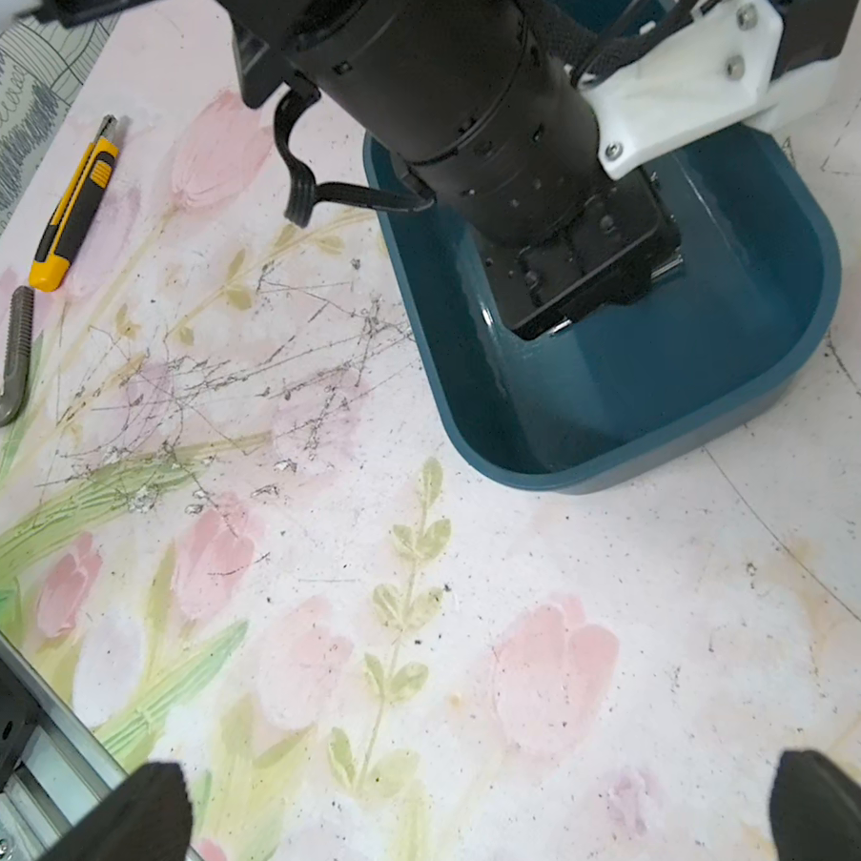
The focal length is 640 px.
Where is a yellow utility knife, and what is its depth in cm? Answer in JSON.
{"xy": [65, 234], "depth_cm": 54.3}
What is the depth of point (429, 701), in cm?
31.1
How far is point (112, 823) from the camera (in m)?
0.079
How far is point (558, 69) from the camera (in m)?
0.202
